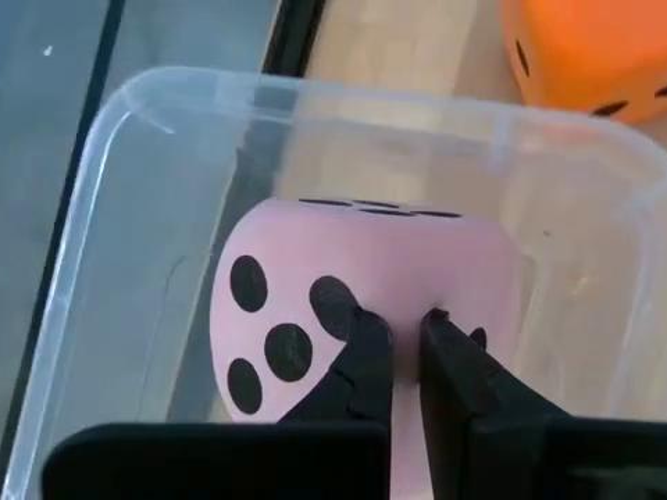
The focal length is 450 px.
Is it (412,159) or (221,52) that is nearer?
(412,159)

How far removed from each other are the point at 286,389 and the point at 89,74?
1831 millimetres

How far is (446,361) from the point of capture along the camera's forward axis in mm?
77

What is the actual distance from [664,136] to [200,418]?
0.323 meters

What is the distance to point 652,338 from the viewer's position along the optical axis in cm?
22.0

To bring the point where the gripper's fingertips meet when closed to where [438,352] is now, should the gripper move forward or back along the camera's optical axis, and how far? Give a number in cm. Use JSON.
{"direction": "back", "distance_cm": 2.7}

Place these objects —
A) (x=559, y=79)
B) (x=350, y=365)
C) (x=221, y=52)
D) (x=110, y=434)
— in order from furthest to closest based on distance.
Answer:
(x=221, y=52), (x=559, y=79), (x=350, y=365), (x=110, y=434)

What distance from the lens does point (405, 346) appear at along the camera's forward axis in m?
0.086

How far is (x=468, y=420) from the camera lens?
60mm

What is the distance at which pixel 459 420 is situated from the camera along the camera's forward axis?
0.060 meters

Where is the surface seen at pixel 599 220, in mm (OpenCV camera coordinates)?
(141, -16, 233)

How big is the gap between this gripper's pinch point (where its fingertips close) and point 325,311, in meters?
0.018

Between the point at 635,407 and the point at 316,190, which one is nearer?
the point at 635,407

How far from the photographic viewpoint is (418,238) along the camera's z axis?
0.114 meters

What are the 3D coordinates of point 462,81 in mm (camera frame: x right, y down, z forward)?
(77, -101, 267)

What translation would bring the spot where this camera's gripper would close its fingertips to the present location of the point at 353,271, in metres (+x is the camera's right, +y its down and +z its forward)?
(-0.008, -0.015, 0.002)

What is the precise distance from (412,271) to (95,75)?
5.990 ft

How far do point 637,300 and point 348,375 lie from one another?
0.215 meters

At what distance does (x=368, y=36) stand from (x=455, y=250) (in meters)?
0.222

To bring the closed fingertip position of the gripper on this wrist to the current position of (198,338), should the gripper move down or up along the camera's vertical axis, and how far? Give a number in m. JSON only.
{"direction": "down", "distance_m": 0.041}

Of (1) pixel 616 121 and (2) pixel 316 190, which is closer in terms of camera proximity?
(1) pixel 616 121

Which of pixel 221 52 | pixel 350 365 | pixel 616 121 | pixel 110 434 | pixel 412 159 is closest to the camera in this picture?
pixel 110 434

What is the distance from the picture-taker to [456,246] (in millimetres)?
118

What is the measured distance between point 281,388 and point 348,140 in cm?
19.6

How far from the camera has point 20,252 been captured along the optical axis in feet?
5.362

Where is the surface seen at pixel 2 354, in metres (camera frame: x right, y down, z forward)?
(-1.172, 0.372, 1.607)

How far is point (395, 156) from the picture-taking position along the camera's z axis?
27.7cm
